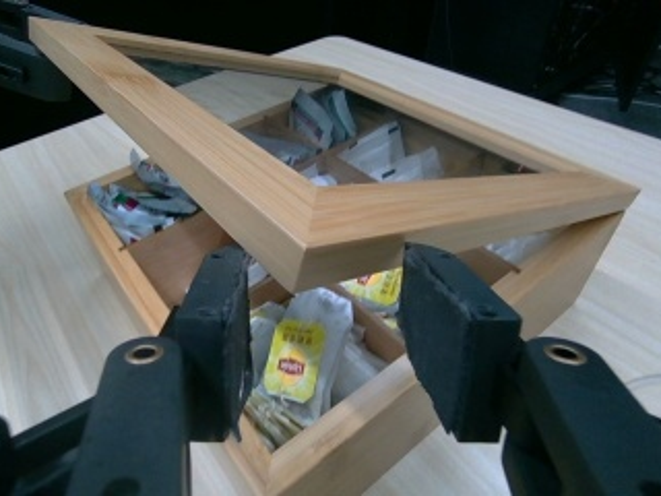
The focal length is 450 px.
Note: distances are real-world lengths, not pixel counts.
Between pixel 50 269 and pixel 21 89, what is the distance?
160 mm

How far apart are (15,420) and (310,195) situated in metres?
0.241

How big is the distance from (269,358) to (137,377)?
0.462 ft

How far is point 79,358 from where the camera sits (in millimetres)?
265

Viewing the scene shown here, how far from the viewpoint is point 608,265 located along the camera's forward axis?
0.325 meters

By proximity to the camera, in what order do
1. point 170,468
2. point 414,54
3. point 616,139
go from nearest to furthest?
point 170,468, point 616,139, point 414,54

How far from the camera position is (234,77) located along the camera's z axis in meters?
0.293

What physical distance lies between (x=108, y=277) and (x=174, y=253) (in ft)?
0.331

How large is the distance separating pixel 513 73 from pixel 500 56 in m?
0.074

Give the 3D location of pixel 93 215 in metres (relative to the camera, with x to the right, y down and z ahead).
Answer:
(-0.138, -0.019, 0.250)

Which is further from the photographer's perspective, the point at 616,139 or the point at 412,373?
the point at 616,139

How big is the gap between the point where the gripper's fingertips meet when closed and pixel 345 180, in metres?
0.181

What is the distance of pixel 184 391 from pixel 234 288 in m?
0.022

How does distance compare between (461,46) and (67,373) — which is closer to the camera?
(67,373)

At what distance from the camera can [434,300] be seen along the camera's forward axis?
0.081 metres

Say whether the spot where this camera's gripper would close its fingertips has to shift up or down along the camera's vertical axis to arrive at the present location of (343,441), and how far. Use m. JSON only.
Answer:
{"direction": "down", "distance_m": 0.061}

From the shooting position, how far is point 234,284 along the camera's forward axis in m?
0.079

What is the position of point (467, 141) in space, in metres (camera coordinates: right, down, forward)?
(0.087, -0.068, 0.296)

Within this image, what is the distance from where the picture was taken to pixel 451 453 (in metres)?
0.228

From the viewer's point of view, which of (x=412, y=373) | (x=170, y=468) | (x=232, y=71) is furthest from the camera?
(x=232, y=71)

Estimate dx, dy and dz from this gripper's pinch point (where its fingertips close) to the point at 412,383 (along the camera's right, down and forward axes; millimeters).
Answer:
(33, 45, 61)

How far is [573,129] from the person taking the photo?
46.2 cm

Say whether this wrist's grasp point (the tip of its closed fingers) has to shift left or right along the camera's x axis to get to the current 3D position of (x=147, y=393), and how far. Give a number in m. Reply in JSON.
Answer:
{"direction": "left", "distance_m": 0.021}

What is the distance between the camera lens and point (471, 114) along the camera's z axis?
0.488 m

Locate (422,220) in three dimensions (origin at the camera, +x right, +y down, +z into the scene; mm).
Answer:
(22, -7, 110)

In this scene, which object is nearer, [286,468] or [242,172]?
[242,172]

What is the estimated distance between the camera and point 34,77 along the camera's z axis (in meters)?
0.205
